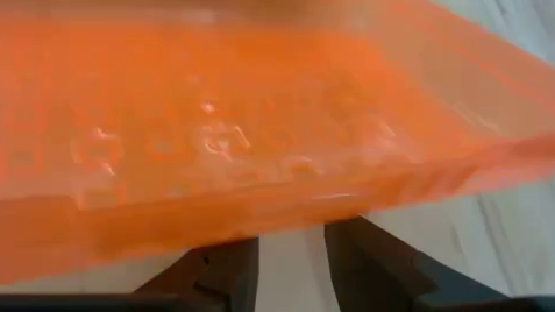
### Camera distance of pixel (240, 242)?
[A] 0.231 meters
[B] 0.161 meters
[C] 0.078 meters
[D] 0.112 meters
[C] 0.078 meters

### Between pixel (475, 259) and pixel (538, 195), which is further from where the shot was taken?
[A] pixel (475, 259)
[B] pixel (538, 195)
[B] pixel (538, 195)

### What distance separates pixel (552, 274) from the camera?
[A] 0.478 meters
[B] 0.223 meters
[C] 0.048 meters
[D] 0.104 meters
[B] 0.223 meters

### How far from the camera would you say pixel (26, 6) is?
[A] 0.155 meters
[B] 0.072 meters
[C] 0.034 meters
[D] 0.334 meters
[A] 0.155 meters

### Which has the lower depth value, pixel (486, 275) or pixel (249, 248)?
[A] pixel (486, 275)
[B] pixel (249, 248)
[B] pixel (249, 248)

